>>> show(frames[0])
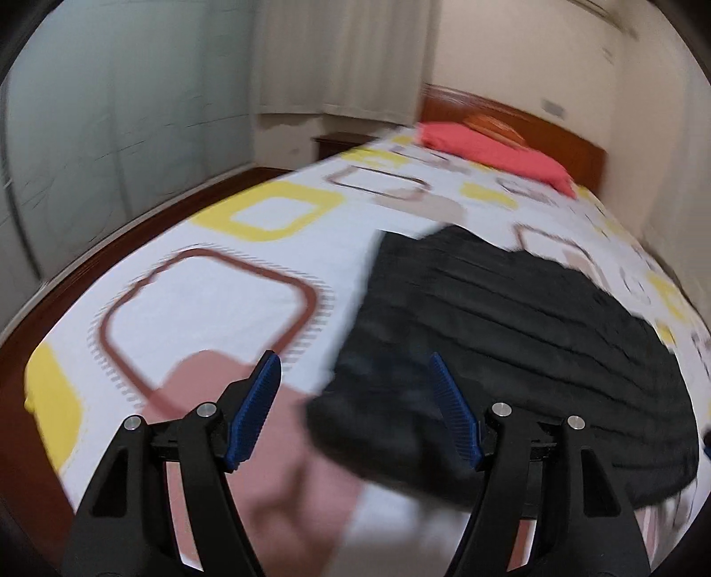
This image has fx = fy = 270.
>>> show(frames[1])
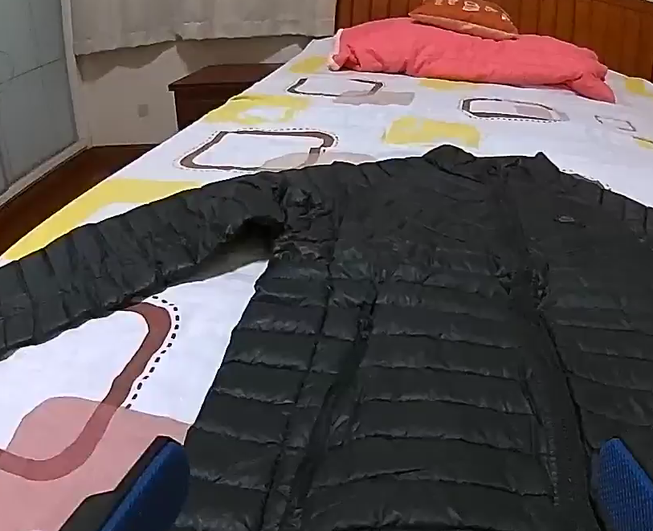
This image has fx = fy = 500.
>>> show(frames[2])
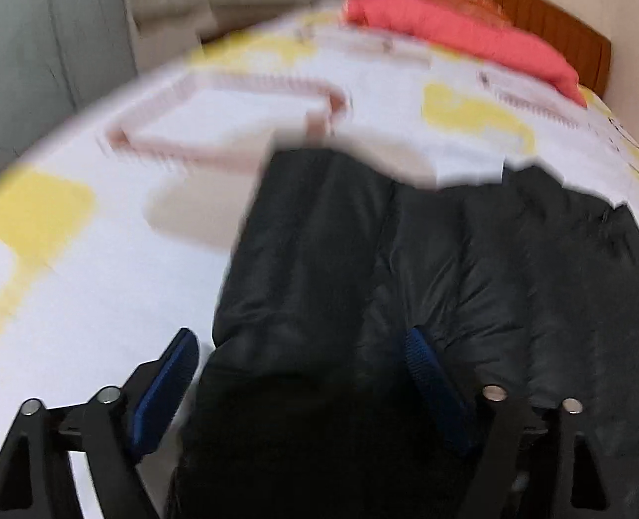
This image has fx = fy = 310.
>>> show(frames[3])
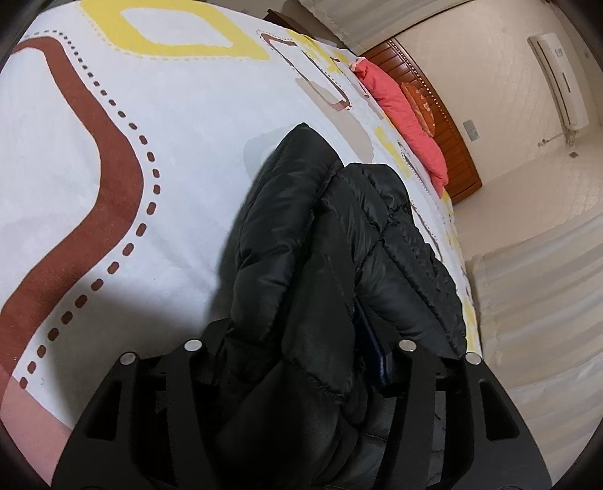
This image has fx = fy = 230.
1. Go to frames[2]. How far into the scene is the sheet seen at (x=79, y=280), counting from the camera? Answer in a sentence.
Along the camera's viewing axis, the sheet seen at (x=79, y=280) is 0.138 m out.
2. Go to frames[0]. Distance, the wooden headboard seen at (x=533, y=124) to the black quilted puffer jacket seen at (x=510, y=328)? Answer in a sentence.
The real-world distance between the wooden headboard seen at (x=533, y=124) and the black quilted puffer jacket seen at (x=510, y=328) is approximately 1.815 m.
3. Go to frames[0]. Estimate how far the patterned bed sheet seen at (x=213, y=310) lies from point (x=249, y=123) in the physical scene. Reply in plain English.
Straight-line distance, point (x=249, y=123) to the patterned bed sheet seen at (x=213, y=310): 2.288 m.
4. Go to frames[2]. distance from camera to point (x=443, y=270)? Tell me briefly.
Looking through the camera, point (x=443, y=270) is about 0.143 m away.
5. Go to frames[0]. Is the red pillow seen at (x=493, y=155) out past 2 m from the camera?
No.
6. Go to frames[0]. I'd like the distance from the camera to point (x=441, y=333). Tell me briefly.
From the lens, point (x=441, y=333) is about 0.202 m away.
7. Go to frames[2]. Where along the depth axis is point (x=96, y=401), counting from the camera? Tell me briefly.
Point (x=96, y=401) sits 0.059 m from the camera.
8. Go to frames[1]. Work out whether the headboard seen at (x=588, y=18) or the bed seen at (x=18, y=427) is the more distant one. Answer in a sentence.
Comparing the headboard seen at (x=588, y=18) with the bed seen at (x=18, y=427), the object at greater depth is the headboard.
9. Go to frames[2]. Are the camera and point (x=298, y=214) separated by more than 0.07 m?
Yes.
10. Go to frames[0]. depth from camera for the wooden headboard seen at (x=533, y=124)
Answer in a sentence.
Relative to the camera, the wooden headboard seen at (x=533, y=124) sits at a depth of 1.252 m.
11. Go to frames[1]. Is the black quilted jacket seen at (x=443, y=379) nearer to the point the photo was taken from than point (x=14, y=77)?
Yes.
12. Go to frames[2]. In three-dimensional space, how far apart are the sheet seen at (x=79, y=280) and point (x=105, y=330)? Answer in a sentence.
Between the sheet seen at (x=79, y=280) and point (x=105, y=330), the distance is 0.044 m.
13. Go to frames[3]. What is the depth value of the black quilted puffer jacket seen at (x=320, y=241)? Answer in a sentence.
From where the picture was taken, the black quilted puffer jacket seen at (x=320, y=241) is about 0.113 m away.
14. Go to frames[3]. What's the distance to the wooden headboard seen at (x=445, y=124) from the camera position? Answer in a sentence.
The wooden headboard seen at (x=445, y=124) sits 1.333 m from the camera.
